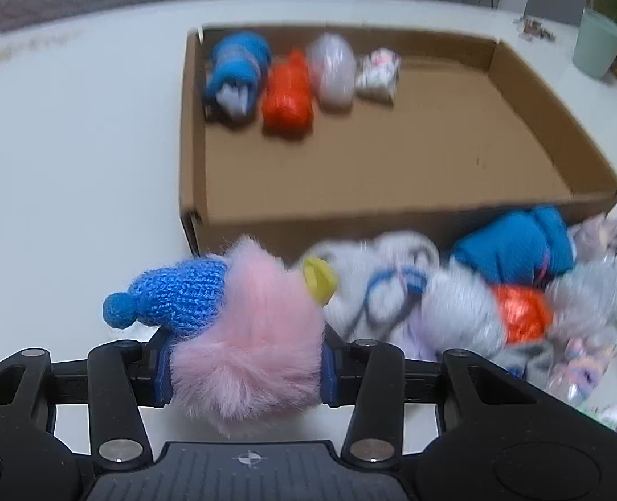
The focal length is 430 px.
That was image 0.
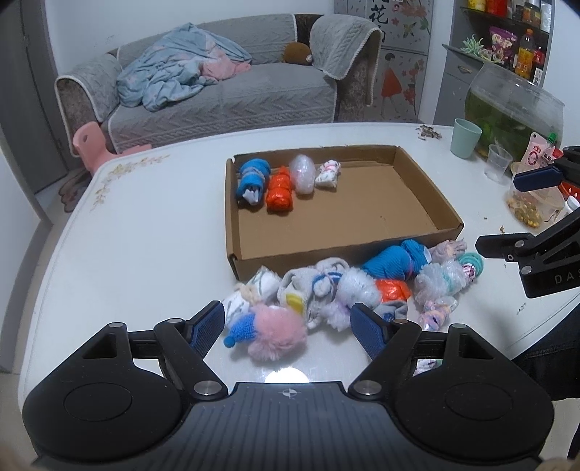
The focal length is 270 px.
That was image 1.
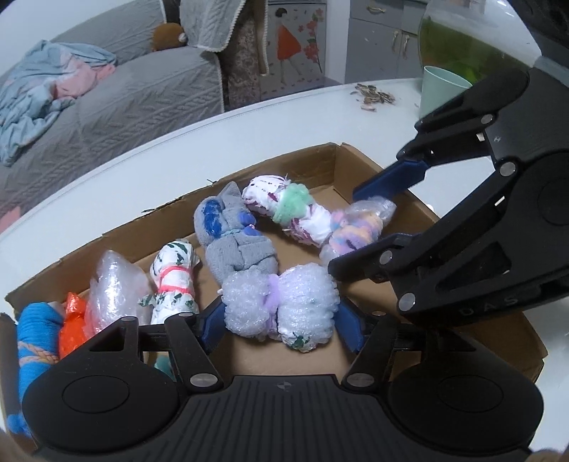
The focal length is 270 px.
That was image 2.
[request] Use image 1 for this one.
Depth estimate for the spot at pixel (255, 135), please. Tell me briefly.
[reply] About 602 millimeters.
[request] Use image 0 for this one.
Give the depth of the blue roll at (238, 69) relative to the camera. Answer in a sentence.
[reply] The depth is 300 millimeters.
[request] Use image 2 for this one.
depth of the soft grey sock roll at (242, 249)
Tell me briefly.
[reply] Approximately 158 millimeters.
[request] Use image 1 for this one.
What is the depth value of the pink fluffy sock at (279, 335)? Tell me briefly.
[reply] 241 millimeters, roughly.
